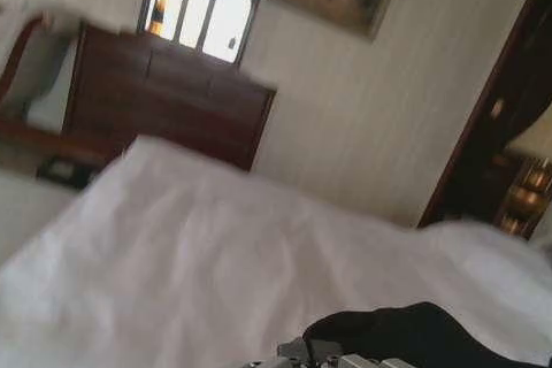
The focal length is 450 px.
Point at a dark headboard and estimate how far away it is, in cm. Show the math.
Location: (137, 84)
Edge pixels: (72, 78), (266, 115)
Size in the image = √((266 − 72)² + (115 − 78)²) = 197 px
True size ≈ 113.2 cm
Distance from the camera = focal length × true size ÷ size in the image = 450 × 113.2 ÷ 197 = 258.6 cm
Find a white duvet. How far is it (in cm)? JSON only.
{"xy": [189, 263], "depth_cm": 73.9}
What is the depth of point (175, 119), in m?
2.711
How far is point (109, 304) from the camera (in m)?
0.560
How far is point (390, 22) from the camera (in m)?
3.117
